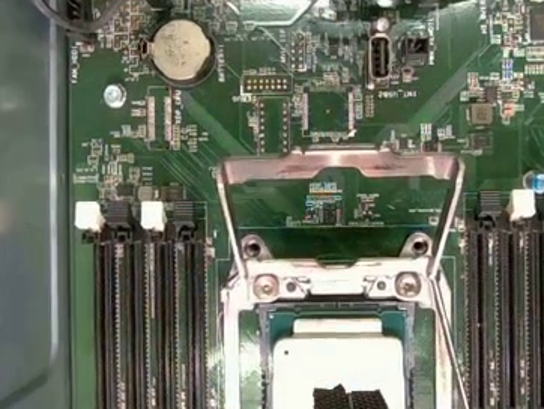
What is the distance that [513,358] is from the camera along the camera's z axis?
0.193 m

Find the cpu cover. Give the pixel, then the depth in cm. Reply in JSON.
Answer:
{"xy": [341, 164], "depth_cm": 19.2}

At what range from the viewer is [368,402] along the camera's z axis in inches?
5.79

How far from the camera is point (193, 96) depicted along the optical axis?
203mm

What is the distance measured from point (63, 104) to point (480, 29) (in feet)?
0.471

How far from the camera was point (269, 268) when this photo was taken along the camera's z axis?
0.197 metres

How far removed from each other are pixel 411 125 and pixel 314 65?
0.038 metres

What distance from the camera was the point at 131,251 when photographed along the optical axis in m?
0.201

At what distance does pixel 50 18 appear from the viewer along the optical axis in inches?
7.15

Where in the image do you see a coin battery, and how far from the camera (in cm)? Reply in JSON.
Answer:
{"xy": [181, 48], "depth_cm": 19.7}

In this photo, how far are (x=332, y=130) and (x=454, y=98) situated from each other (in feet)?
0.139

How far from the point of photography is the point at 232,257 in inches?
7.97

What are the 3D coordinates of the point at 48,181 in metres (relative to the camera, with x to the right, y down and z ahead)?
(-0.073, -0.008, 0.200)

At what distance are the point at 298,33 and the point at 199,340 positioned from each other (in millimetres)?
108

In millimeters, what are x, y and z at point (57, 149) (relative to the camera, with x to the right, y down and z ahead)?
(-71, -18, 202)

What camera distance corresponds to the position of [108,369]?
20.3 centimetres
